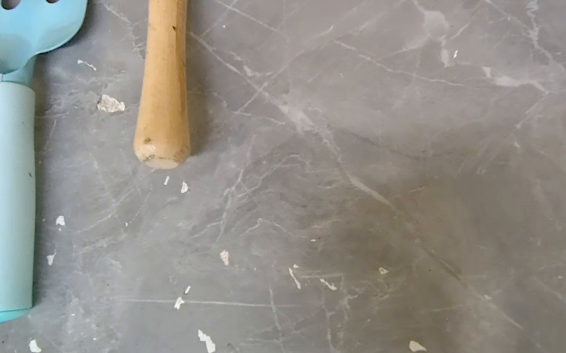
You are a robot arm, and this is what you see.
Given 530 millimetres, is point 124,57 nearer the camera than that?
Yes
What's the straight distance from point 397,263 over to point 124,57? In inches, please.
6.8
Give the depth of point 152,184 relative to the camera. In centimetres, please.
20.2
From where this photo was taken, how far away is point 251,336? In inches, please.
6.9
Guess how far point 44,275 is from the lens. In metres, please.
0.206
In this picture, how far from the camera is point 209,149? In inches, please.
7.8
